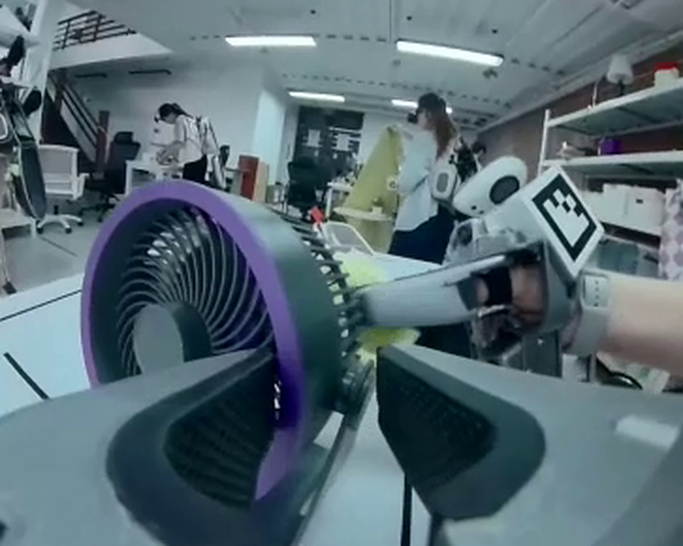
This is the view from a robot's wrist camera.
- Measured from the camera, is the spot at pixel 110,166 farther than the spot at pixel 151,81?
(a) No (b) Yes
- a
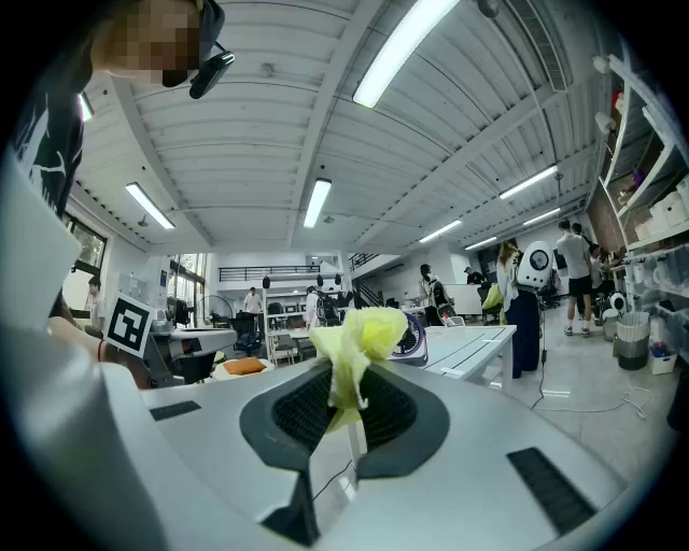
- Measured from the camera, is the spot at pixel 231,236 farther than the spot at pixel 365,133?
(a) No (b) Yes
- b
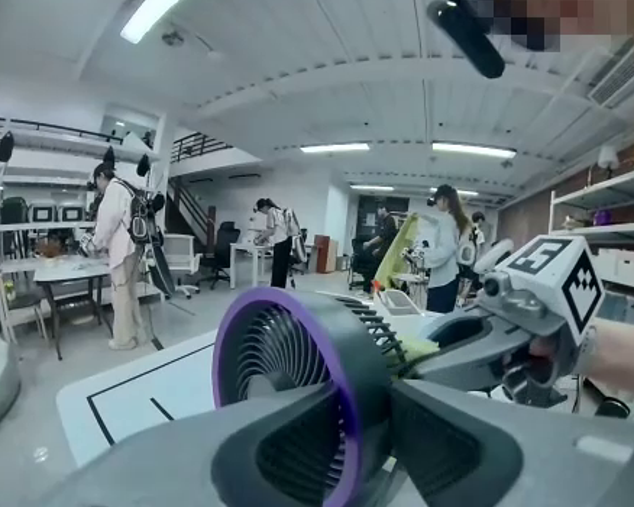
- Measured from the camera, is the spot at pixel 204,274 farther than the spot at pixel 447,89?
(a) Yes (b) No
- a
